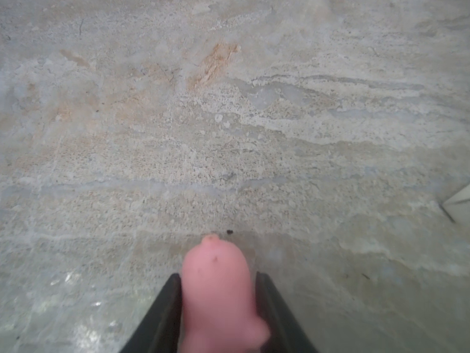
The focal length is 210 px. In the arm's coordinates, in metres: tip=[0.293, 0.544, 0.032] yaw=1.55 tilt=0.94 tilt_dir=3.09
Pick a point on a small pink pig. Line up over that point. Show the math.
Small pink pig: at (215, 289)
Where the gripper would land: (222, 285)
Offset right in the picture ≈ -0.004 m
Offset up in the picture ≈ -0.001 m
Picture right, in the arm's axes = (cos(yaw), sin(yaw)) = (cos(1.55), sin(1.55)) = (0.021, 1.000)
Picture up, in the arm's axes = (-sin(yaw), cos(yaw)) = (-1.000, 0.021)
Move = offset right × picture right + offset up × picture up = -0.004 × (0.021, 1.000) + (-0.001) × (-1.000, 0.021) = (0.001, -0.004) m
Target = tip + move = (0.293, 0.544) + (0.001, -0.004) = (0.294, 0.540) m
Distance to move = √(0.001² + (-0.004)²) = 0.004 m
Lined up already (within 0.02 m)? 0.004 < 0.02, so yes
